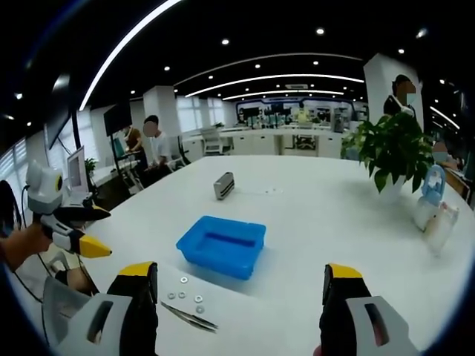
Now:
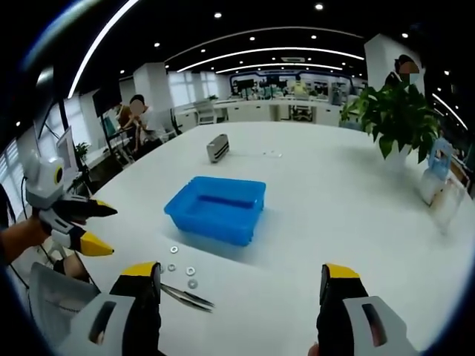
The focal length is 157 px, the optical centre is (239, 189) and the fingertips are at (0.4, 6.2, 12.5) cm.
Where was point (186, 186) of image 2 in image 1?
[195, 224]
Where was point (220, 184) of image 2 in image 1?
[226, 224]
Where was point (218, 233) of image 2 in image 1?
[223, 268]
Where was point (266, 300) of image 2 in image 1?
[263, 324]
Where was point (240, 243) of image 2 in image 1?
[241, 277]
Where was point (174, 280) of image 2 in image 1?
[184, 305]
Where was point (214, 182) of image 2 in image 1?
[220, 222]
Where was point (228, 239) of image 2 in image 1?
[231, 273]
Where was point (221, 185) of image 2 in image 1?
[226, 225]
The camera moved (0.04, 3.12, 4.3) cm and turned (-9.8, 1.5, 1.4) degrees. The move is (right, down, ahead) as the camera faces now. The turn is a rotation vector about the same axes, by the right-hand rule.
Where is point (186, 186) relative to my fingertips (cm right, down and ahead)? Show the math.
Same point in image 1: (195, 224)
Lens distortion: too large to triangulate
Depth by eye ≈ 32.2 cm
Right of the camera ≈ -11.3 cm
Down from the camera ≈ -0.5 cm
From the fingertips = (right, down, depth) − fingertips = (-11.3, -0.5, 32.2) − (0.4, 6.2, 12.5) = (-11.7, -6.7, 19.7) cm
Would closing now pinch that exact spot? no
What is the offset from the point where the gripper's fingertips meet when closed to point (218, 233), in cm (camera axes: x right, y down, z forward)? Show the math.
Same point in image 1: (223, 268)
Lens distortion: small
With the camera's turn undone = (223, 268) rotated by (9.8, -1.5, -1.4) degrees = (222, 237)
Disparity in x = 222 − 218 = 4 px, too small to triangulate
Depth by eye ≈ 24.8 cm
Right of the camera ≈ -3.4 cm
Down from the camera ≈ 7.3 cm
From the fingertips = (right, down, depth) − fingertips = (-3.4, 7.3, 24.8) − (0.4, 6.2, 12.5) = (-3.8, 1.1, 12.3) cm
Would closing now pinch that exact spot? no
